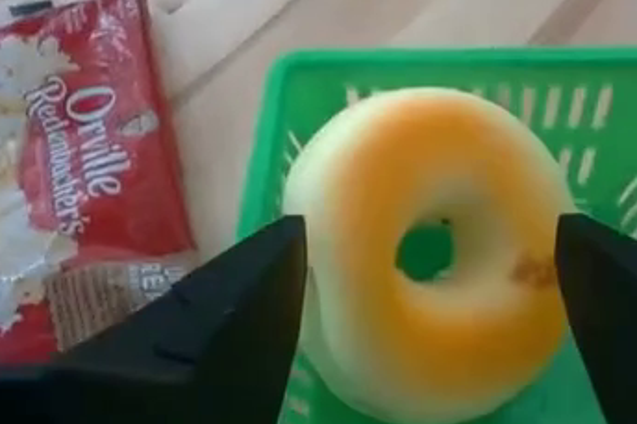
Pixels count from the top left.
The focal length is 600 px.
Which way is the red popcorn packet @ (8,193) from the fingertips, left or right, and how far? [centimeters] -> 12.8 cm to the left to line up with the red popcorn packet @ (8,193).
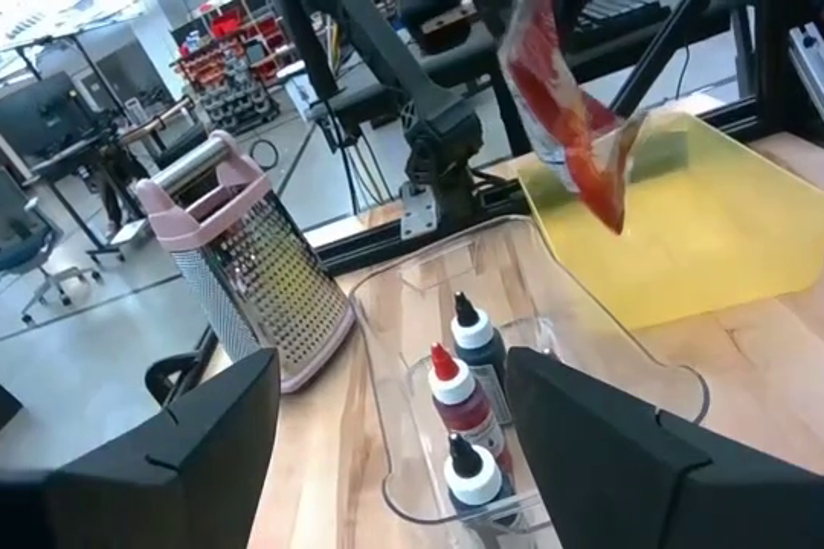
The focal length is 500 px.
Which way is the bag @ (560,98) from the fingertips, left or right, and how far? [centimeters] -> 11.4 cm to the right to line up with the bag @ (560,98).
